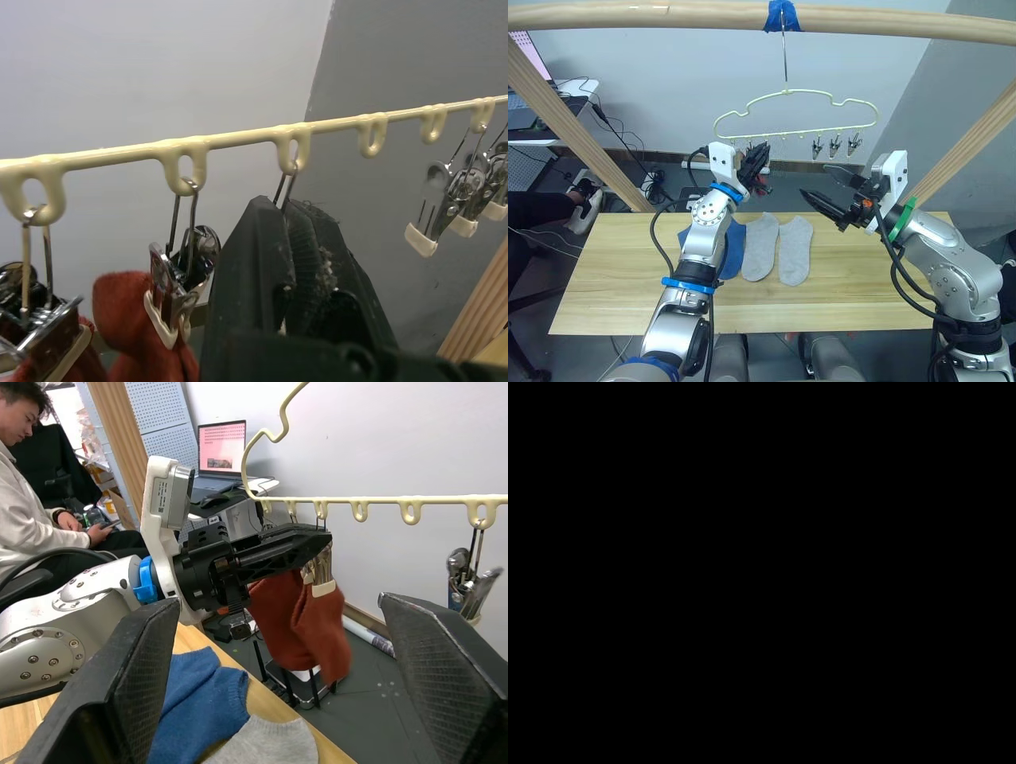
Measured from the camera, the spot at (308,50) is 77.5 centimeters away.
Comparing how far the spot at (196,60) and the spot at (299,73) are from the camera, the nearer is the spot at (196,60).
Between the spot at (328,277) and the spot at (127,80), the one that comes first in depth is the spot at (328,277).
